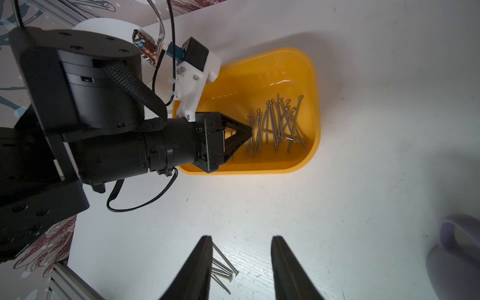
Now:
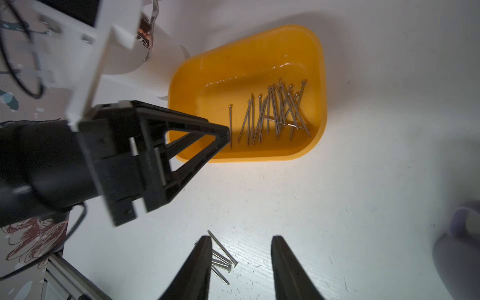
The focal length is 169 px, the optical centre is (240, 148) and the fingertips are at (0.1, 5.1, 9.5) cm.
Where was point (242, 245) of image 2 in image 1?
[243, 255]
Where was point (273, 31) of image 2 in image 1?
[270, 53]
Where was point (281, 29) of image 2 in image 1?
[277, 52]
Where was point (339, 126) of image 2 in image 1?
[334, 140]
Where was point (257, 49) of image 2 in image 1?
[255, 69]
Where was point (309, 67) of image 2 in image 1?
[304, 84]
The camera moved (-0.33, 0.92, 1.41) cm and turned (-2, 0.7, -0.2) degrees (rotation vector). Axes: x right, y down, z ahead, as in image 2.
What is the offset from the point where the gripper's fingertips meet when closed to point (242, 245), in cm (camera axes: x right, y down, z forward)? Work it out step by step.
Same point in image 1: (243, 255)
Lens distortion: small
Corrected for the turn = (243, 255) rotated by (2, -0.7, 0.2) degrees = (241, 247)
Shift in y = 247 − 245 = 2 px, too small to triangulate
Estimated depth ≈ 28.3 cm
Right of the camera ≈ 0.4 cm
Down from the camera ≈ 15.3 cm
Offset = (right, down, depth) − fingertips = (0.4, 15.3, 28.3) − (0.1, 5.1, 9.5) = (0.3, 10.2, 18.8) cm
Is that point where the fingertips would close? no
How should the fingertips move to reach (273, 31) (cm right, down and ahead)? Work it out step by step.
Same point in image 1: (270, 53)
Lens distortion: small
Corrected for the turn = (270, 53) rotated by (2, -0.7, 0.2) degrees = (269, 45)
Shift in y = 45 − 31 = 14 px
Pixels from centre = 45 − 148 = -103 px
Depth = (focal length × move down − pixels from centre × move ahead) ÷ shift = (169 × 0.92 − (-103) × 1.41) ÷ 14 = (155.48 − (-145.23)) ÷ 14 = 300.71 ÷ 14 = 21.5 cm
Right of the camera ≈ 4.2 cm
Down from the camera ≈ -13.9 cm
Offset = (right, down, depth) − fingertips = (4.2, -13.9, 21.5) − (0.1, 5.1, 9.5) = (4.1, -19.0, 12.0) cm
Is that point where the fingertips would close? no
